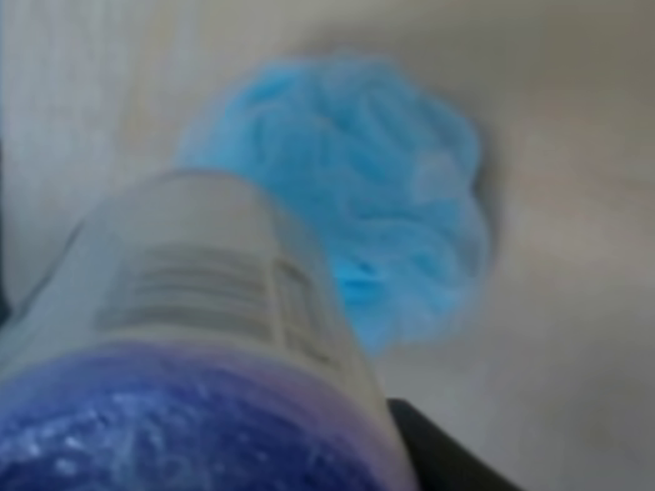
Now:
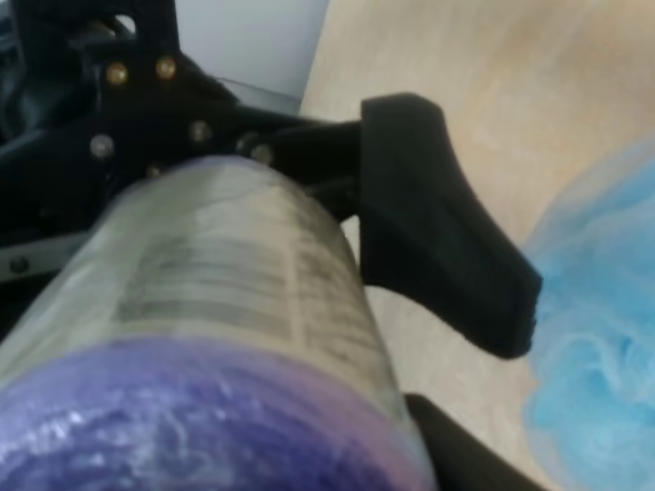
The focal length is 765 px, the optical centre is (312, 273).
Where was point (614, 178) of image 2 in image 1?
[211, 118]
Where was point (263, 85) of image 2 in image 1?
out of view
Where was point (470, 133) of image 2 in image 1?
[149, 113]
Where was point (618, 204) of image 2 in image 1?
[213, 137]
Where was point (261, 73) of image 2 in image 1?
out of view
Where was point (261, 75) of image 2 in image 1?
out of view
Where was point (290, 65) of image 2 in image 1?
out of view
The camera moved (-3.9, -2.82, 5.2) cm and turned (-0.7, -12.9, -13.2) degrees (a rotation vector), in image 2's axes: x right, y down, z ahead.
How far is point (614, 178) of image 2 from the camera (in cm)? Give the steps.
Match in image 1: (211, 118)
Lens distortion: small
With the camera's turn undone = (211, 118) rotated by (0.7, 12.9, 13.2) degrees = (422, 109)
Shift in x = 422 − 614 = -192 px
Pixels from centre = 422 − 312 = 110 px
Depth = (focal length × move right − pixels from centre × move ahead) ÷ shift = (765 × (-3.9) − 110 × 5.2) ÷ (-192) = (-2983.5 − 572) ÷ (-192) = -3555.5 ÷ (-192) = 18.5 cm
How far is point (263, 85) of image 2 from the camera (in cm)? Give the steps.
Match in image 1: out of view, so can't triangulate
Estimated depth ≈ 39.9 cm
